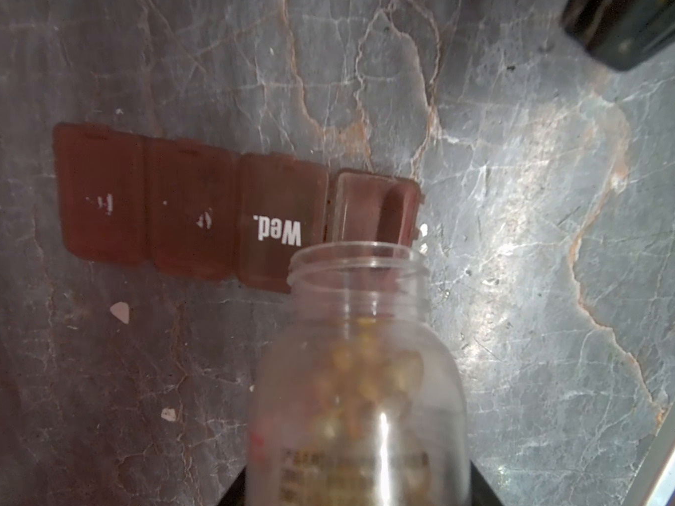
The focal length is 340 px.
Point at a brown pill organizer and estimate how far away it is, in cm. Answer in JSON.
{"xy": [196, 207], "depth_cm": 10.5}
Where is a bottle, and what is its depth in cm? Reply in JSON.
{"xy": [358, 462], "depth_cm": 5.8}
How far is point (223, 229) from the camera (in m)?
0.106
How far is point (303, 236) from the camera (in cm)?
10.5
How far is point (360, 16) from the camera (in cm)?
10.9
